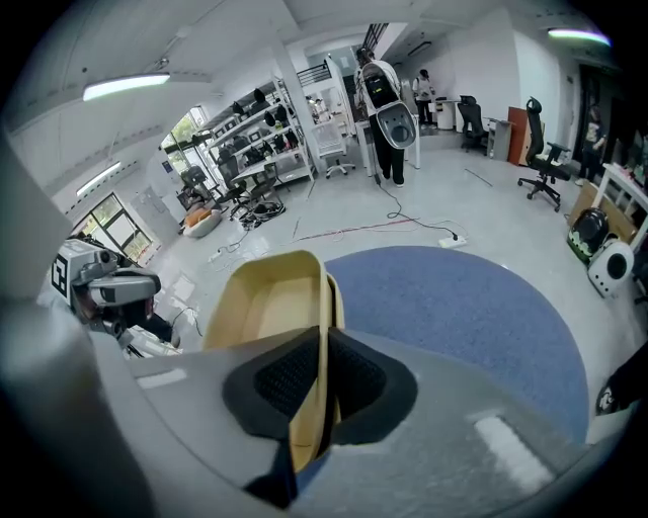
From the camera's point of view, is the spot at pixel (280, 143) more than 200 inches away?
No
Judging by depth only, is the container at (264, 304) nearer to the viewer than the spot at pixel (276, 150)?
Yes
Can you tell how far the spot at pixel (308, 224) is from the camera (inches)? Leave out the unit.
63.9
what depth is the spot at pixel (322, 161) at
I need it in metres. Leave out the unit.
2.756
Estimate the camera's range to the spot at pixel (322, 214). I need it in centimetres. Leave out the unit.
166.2
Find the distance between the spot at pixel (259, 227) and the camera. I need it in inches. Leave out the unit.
77.1
